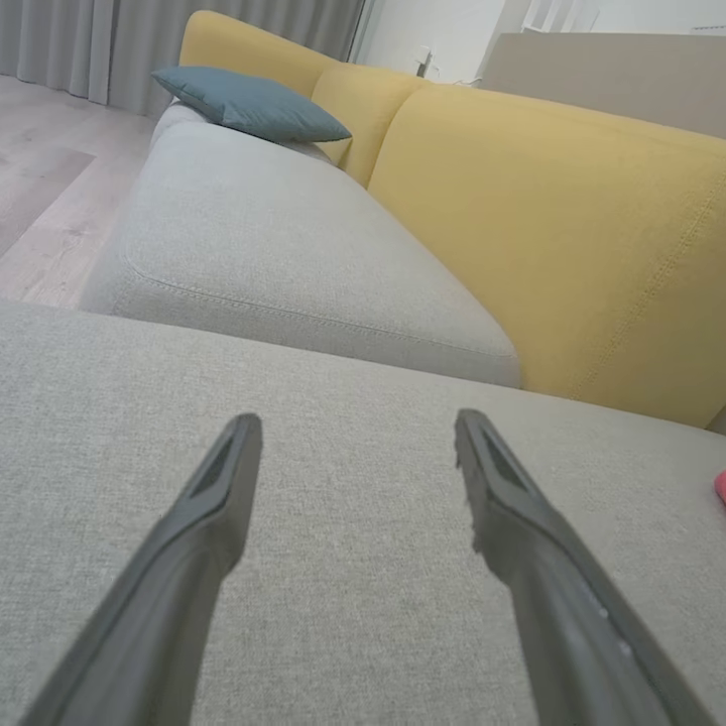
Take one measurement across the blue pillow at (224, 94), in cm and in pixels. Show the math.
Real span ≈ 65.5 cm
Endpoints: (155, 71), (348, 137)
Span in the image = √((348 - 155)² + (137 - 71)²) = 204 px
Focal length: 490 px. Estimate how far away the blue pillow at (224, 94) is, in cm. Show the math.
Depth = focal length × real span / span in the image = 490 × 65.5 / 204 = 157.3 cm
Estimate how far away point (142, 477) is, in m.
0.220
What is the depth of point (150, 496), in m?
0.212
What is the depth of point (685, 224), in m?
0.574
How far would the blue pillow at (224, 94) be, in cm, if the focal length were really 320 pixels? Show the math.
Depth = focal length × real span / span in the image = 320 × 65.5 / 204 = 102.7 cm
